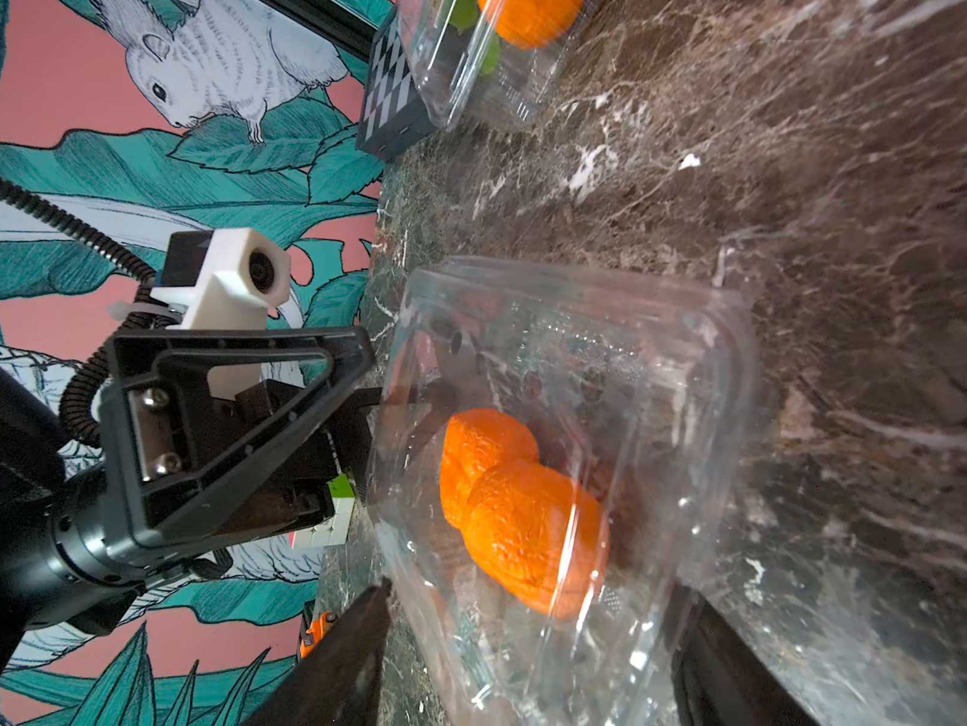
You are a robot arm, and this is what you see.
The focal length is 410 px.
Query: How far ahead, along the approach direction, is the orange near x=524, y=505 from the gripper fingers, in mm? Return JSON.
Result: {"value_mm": 47}
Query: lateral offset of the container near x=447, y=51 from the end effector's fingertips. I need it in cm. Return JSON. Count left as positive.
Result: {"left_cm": 4.2}
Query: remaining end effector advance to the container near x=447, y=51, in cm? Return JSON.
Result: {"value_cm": 19.3}
